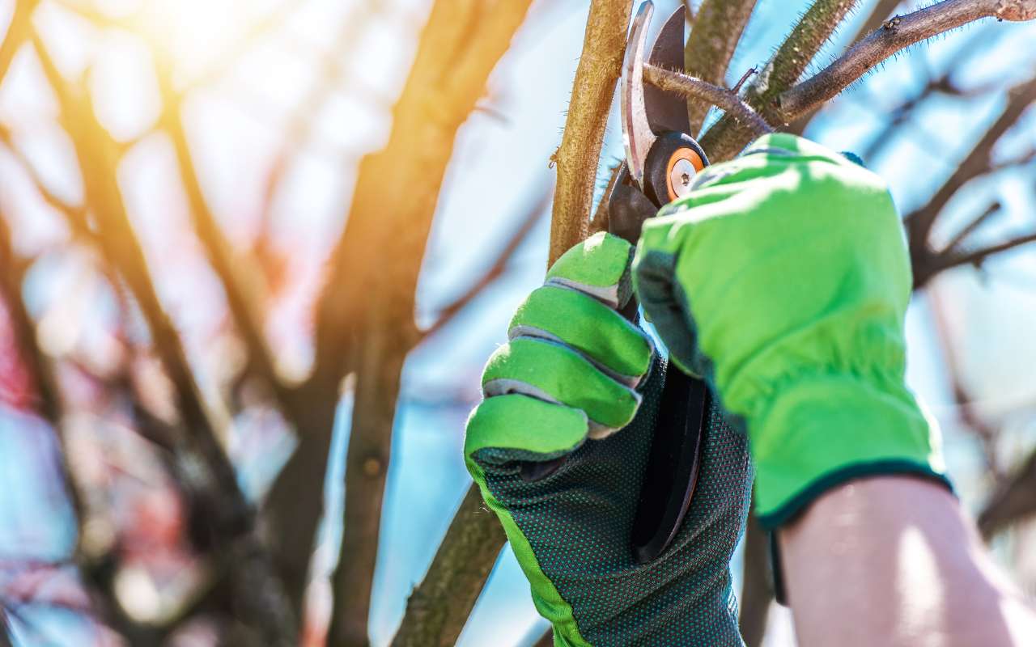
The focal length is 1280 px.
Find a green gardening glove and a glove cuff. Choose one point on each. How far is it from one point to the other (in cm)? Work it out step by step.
Green gardening glove: pixel (792, 315), depth ~ 55.6 cm
Glove cuff: pixel (837, 441), depth ~ 52.7 cm
Difference across the image ~ 5.3 cm
Depth difference = 55.6 - 52.7 = 2.9 cm
Straight-line distance = sqrt(difference across the image**2 + depth difference**2) = sqrt(5.3**2 + 2.9**2) = 6.0 cm
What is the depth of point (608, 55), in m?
0.712
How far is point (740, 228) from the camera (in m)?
0.577
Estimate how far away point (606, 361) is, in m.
0.682
